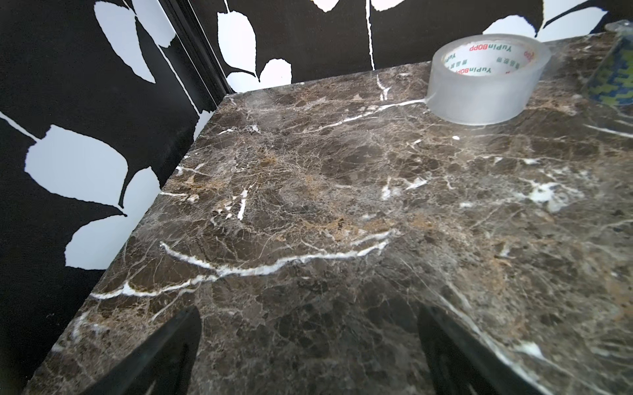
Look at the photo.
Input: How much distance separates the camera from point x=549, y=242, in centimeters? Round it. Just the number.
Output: 15
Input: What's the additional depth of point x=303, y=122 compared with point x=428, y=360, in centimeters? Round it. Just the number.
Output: 22
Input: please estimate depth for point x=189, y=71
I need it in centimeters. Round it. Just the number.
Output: 39
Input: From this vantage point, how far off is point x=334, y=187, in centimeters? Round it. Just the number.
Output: 22
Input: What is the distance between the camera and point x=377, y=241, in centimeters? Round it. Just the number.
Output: 18
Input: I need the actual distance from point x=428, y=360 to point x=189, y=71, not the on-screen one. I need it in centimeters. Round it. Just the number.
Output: 48
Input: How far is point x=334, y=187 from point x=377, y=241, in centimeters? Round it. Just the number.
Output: 7
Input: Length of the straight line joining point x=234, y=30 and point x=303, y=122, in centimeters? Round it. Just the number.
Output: 22
